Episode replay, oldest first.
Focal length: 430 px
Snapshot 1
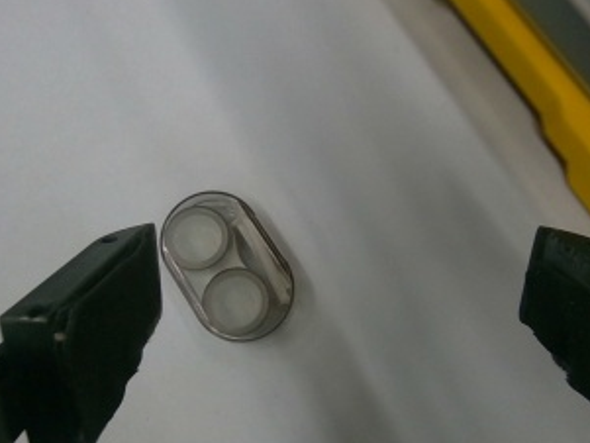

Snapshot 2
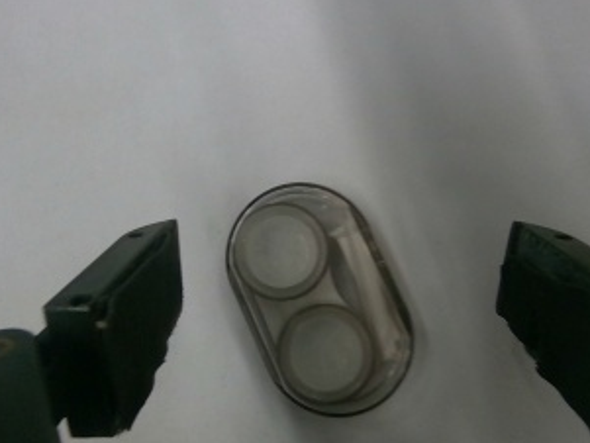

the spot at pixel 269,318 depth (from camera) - 4.5 inches
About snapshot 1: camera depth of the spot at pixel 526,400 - 6.8 inches
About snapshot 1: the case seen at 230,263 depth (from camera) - 6.6 inches
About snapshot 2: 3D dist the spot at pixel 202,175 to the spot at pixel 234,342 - 2.1 inches
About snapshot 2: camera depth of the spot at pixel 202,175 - 5.3 inches
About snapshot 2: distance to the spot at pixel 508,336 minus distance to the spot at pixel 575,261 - 2.2 inches
